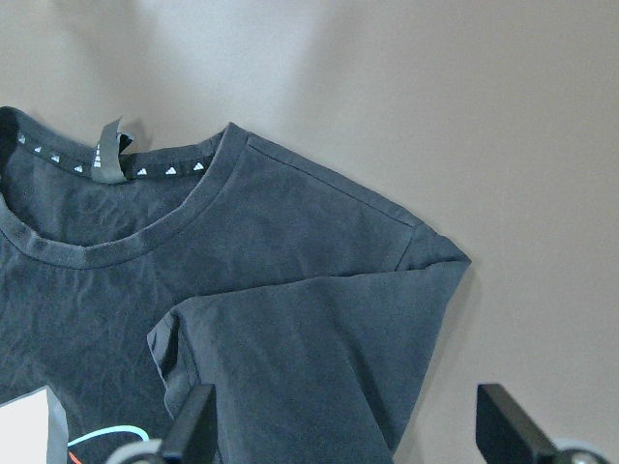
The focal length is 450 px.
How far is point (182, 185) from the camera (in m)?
0.32
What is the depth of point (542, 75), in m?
0.30
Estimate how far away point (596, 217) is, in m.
0.27
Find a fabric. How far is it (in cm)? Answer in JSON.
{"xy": [228, 231], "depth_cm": 29.7}
